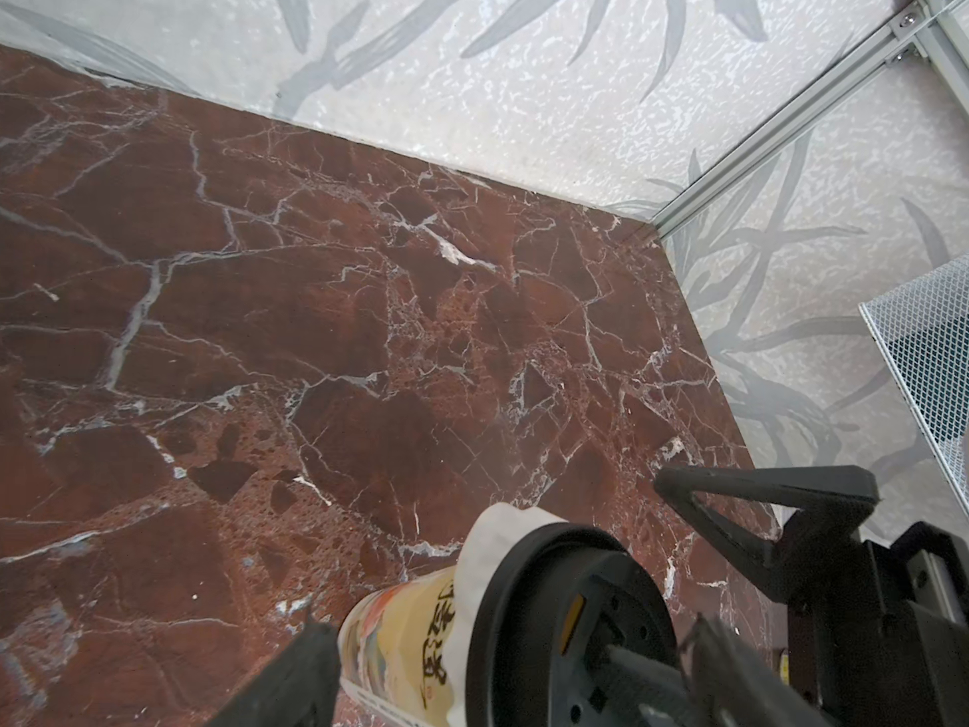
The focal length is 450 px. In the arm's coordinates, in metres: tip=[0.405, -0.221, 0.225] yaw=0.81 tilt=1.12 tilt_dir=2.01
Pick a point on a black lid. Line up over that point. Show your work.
Black lid: at (570, 599)
Spot straight below the gripper: (284, 661)
Offset right in the picture ≈ 0.039 m
Offset up in the picture ≈ 0.012 m
Picture right, in the arm's axes = (cos(yaw), sin(yaw)) = (cos(0.81), sin(0.81)) = (0.689, 0.724)
Picture up, in the arm's axes = (-sin(yaw), cos(yaw)) = (-0.724, 0.689)
Move = offset right × picture right + offset up × picture up = 0.039 × (0.689, 0.724) + 0.012 × (-0.724, 0.689) = (0.018, 0.037) m
Goal = tip + move = (0.405, -0.221) + (0.018, 0.037) = (0.423, -0.184) m
Length of the move = √(0.018² + 0.037²) = 0.041 m
Lined up to begin with (within 0.02 m)? 0.041 ≥ 0.02, so no
